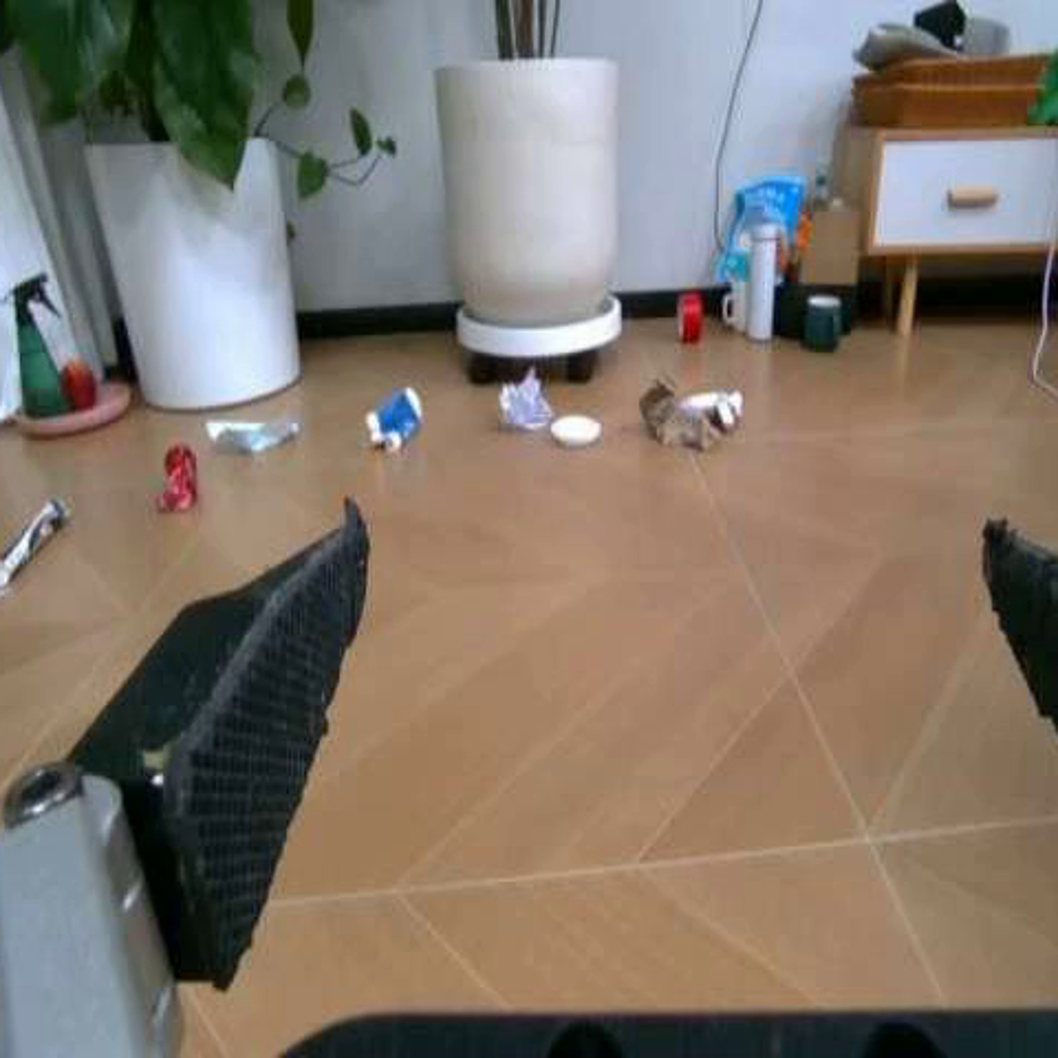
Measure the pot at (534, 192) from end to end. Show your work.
Real span ≈ 36.8 cm
Opposite edges: (448, 192), (616, 192)
Apparent span = 616 - 448 = 168 px
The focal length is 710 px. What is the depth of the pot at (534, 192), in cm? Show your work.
Depth = focal length × real span / apparent span = 710 × 36.8 / 168 = 155.5 cm
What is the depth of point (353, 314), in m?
2.034
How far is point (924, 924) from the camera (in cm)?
54.2
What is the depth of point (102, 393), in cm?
157.8
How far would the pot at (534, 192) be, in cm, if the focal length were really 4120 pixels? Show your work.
Depth = focal length × real span / apparent span = 4120 × 36.8 / 168 = 902.5 cm
